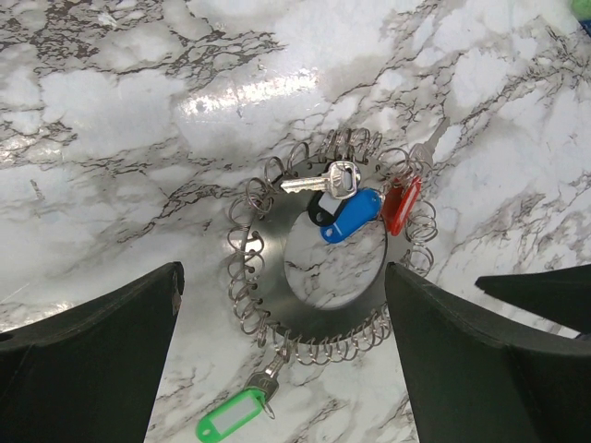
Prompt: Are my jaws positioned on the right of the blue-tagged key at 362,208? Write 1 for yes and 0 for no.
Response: 0

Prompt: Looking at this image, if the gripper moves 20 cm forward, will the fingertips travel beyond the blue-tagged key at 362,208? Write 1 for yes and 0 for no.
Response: 1

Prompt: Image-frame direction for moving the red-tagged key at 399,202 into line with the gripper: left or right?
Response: left

